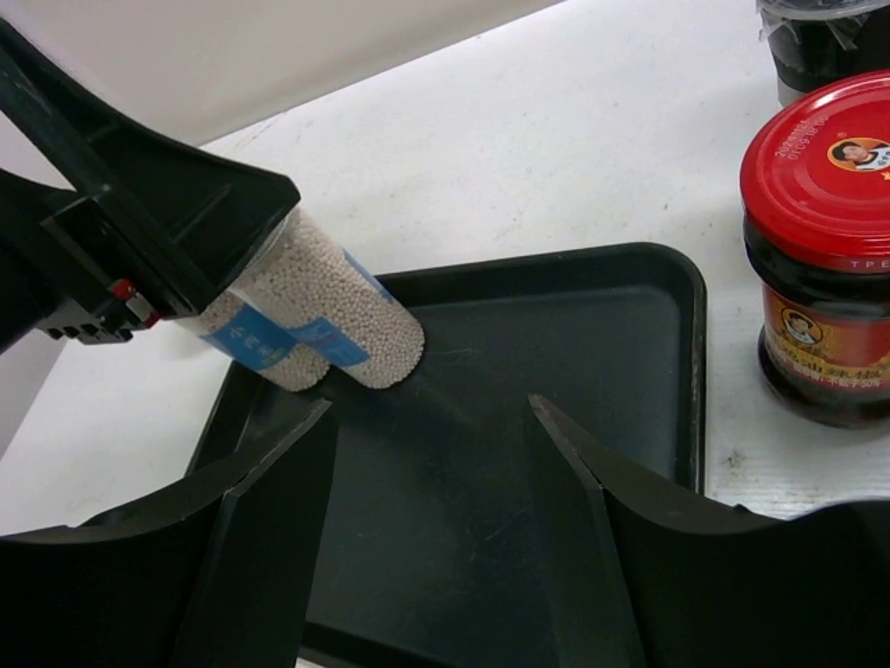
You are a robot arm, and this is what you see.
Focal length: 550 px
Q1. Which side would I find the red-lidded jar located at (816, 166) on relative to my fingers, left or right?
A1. right

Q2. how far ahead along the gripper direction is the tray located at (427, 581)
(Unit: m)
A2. 0.008

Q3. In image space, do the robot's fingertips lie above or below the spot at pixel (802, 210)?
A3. below

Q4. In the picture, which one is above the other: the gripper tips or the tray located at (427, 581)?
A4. the gripper tips

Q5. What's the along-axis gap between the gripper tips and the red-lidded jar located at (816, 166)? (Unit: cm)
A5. 5.3

